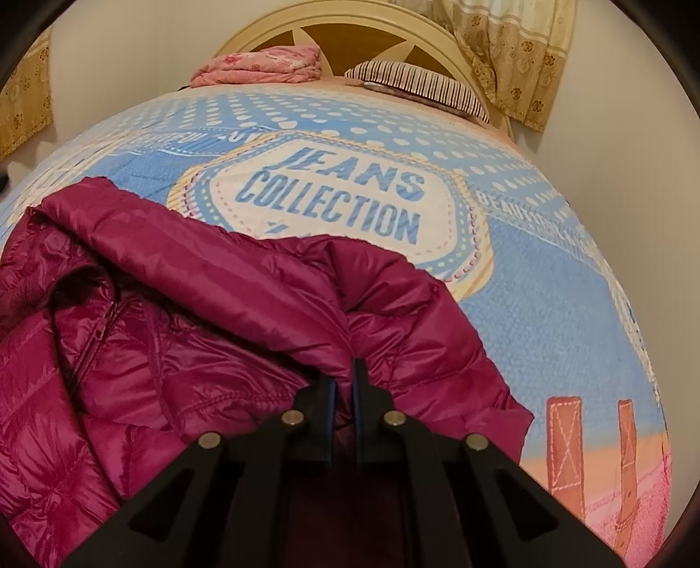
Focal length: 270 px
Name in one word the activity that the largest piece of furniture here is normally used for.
Sleeping
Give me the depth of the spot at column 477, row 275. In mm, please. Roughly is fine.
211
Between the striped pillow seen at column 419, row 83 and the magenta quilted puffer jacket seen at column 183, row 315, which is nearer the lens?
magenta quilted puffer jacket
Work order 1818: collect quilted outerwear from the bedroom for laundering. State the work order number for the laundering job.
Work order 1818
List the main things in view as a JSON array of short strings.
["puffer jacket", "bed", "printed bedspread", "striped pillow", "folded pink bedding", "headboard", "curtains", "gripper"]
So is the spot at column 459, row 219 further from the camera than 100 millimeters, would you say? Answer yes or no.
yes
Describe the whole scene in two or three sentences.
A magenta quilted puffer jacket lies at the near end of a bed covered with a blue printed spread, with a dark gripper reaching toward it. At the far end, a striped pillow and a folded pink cloth item sit in front of a curved headboard. Patterned curtains hang near the pale walls.
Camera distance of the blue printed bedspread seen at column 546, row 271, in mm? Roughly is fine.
238
